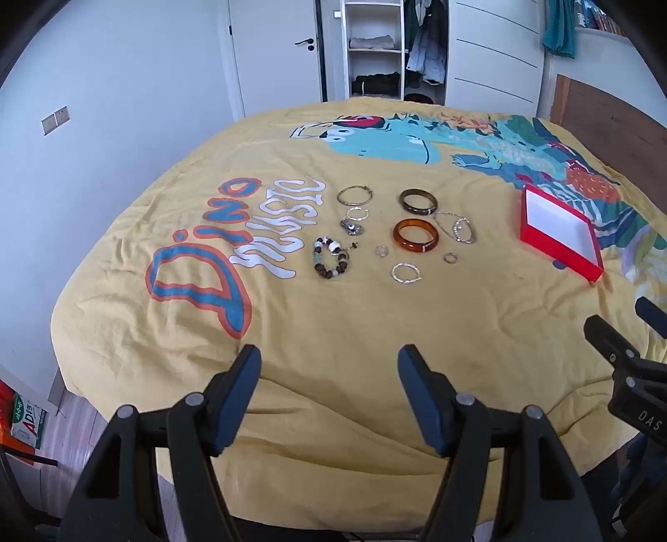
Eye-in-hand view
Distance of pixel <139, 190> from the lens? Use a full sentence.
From the viewpoint of this photo, pixel <139, 190> is 46.7 in away.
Which is the far one, pixel <501, 106> or pixel <447, 214>? Use a full sentence.
When pixel <501, 106> and pixel <447, 214> are compared by camera distance, the farther is pixel <501, 106>.
Need the farther of pixel <524, 155> and pixel <280, 333> from the camera. Use a full sentence.
Between pixel <280, 333> and pixel <524, 155>, the one that lies farther from the camera is pixel <524, 155>.
What distance separates pixel <167, 412> from the camera? Use a full sentence.
The distance from the camera to pixel <167, 412> is 2.6 in.
Let me know the depth of pixel <272, 114>. Use a full sentence.
Looking through the camera, pixel <272, 114> is about 41.0 in away.
Judging from the image, how far is pixel <167, 412> from pixel <501, 106>? Use a full sentence.
Going straight from pixel <167, 412> to pixel <501, 106> covers 80.5 in.
